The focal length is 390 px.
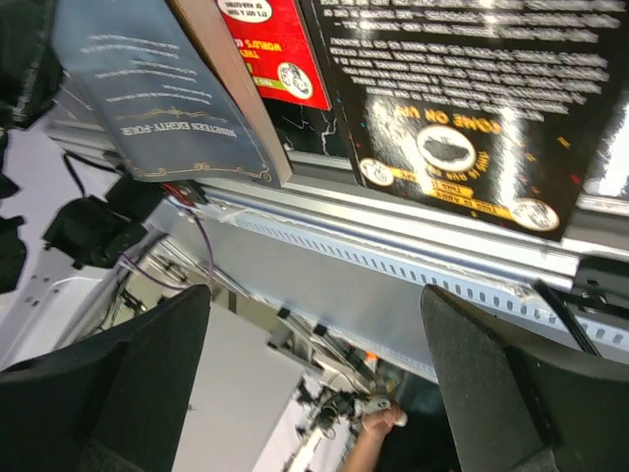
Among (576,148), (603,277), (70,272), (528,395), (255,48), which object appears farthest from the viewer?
(70,272)

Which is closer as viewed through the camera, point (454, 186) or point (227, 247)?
point (454, 186)

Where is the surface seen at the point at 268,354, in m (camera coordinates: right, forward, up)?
(-0.316, 2.454, -0.729)

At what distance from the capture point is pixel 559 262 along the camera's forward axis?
0.820ft

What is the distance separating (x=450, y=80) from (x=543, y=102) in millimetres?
36

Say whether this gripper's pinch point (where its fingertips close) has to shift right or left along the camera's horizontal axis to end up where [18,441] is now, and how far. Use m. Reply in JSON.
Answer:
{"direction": "left", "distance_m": 0.043}

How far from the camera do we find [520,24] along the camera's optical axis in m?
0.126

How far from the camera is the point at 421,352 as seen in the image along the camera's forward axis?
23.69 inches

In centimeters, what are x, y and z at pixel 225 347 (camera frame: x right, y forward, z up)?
(-59.6, 246.9, -69.0)

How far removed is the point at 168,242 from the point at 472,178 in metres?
0.833

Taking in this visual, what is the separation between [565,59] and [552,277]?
18.4 centimetres

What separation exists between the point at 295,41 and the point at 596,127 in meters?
0.134

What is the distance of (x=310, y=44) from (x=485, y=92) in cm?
8.4

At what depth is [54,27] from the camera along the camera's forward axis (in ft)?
0.804

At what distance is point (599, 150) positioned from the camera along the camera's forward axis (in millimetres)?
149

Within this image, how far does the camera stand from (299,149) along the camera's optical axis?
0.300m

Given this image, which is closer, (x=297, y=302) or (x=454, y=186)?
(x=454, y=186)

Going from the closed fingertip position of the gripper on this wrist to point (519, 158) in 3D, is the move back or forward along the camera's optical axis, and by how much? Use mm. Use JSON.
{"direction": "forward", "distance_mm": 21}

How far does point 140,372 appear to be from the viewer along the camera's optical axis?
90 millimetres

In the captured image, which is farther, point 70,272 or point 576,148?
point 70,272

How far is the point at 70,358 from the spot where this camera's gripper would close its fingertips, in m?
0.087

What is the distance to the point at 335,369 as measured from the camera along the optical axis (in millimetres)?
1029

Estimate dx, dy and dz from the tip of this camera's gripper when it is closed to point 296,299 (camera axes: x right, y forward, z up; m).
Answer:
(-0.041, 0.605, -0.096)

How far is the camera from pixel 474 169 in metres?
0.192

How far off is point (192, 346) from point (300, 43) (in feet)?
0.481

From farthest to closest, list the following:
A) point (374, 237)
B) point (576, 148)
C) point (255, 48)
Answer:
point (374, 237) → point (255, 48) → point (576, 148)

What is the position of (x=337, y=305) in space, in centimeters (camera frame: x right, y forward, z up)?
(3.1, 62.8, -10.6)
